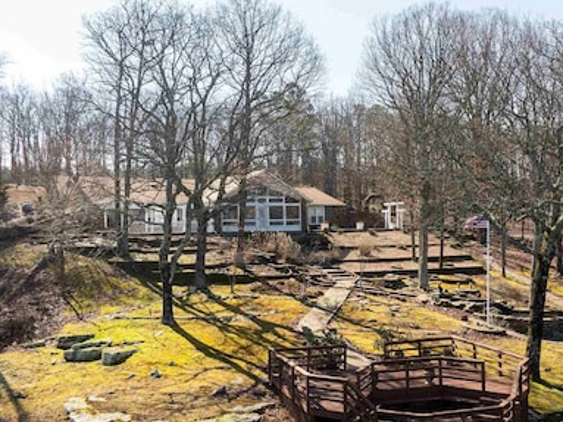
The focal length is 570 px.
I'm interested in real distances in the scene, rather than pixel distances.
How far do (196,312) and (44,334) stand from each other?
5.39 m

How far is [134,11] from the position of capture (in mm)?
22626

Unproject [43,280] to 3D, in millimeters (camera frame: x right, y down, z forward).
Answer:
(-10660, 3140, 26304)

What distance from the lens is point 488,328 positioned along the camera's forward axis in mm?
19824

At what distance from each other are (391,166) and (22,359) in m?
19.7

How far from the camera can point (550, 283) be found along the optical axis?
29.0 meters

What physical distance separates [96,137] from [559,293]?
23.5 meters

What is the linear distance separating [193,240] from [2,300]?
11.0 metres

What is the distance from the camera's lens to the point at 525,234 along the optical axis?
4678 centimetres

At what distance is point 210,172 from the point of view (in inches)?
891

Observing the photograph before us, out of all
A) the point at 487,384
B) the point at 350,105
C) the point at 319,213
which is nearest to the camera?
the point at 487,384

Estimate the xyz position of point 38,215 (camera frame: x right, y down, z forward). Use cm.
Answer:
(-1376, 30, 3357)

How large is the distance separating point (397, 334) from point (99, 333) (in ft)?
32.6

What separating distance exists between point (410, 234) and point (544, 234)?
72.7 ft

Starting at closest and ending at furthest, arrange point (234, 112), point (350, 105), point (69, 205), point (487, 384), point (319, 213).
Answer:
point (487, 384)
point (234, 112)
point (69, 205)
point (319, 213)
point (350, 105)

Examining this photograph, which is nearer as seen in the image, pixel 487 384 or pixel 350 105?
pixel 487 384

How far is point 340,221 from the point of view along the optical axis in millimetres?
48077

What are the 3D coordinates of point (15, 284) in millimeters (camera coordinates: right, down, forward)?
(-11550, 3239, 25575)

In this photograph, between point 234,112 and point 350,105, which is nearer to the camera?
point 234,112

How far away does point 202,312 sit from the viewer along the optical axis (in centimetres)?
2209

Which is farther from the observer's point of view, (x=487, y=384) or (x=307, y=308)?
(x=307, y=308)

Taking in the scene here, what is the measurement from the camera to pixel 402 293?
84.0 ft

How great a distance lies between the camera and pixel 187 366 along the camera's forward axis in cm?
1575
